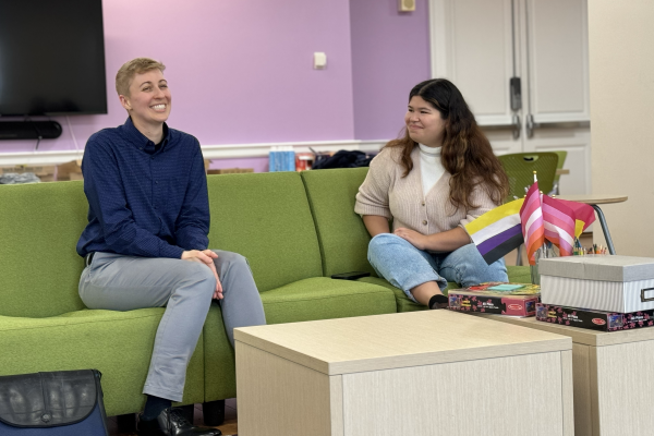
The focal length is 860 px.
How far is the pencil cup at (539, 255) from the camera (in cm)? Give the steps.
Edge pixels: (555, 246), (530, 282)
Real size ~ 11.1 cm
Size in pixels = sqrt((555 - 530)**2 + (282 - 246)**2) = 44 px
Distance = focal length * real size / size in pixels = 860 * 11.1 / 44 = 217.0 cm
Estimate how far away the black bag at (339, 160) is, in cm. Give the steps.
Edge pixels: (314, 159), (374, 156)
Real size ~ 32.2 cm
Size in pixels = sqrt((374 - 314)**2 + (159 - 156)**2) = 60 px
Distance = focal length * real size / size in pixels = 860 * 32.2 / 60 = 461.5 cm
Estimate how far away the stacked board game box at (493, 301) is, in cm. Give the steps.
Edge pixels: (447, 297), (539, 300)
Real size ~ 22.3 cm
Size in pixels = sqrt((539 - 447)**2 + (300 - 297)**2) = 92 px
Distance = focal length * real size / size in pixels = 860 * 22.3 / 92 = 208.5 cm
